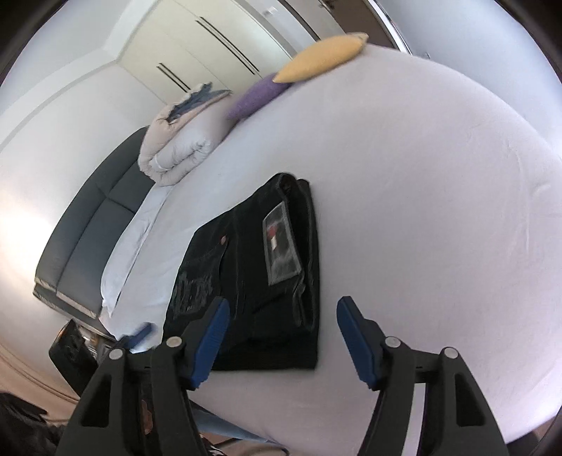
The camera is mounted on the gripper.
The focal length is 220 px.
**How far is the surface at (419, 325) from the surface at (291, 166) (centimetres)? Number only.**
33.3

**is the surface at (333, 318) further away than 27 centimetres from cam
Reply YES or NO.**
NO.

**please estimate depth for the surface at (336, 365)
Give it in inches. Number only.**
5.7

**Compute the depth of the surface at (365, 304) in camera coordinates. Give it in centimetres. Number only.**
16.0

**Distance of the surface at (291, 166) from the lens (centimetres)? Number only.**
37.9

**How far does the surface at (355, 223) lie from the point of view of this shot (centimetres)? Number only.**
21.4

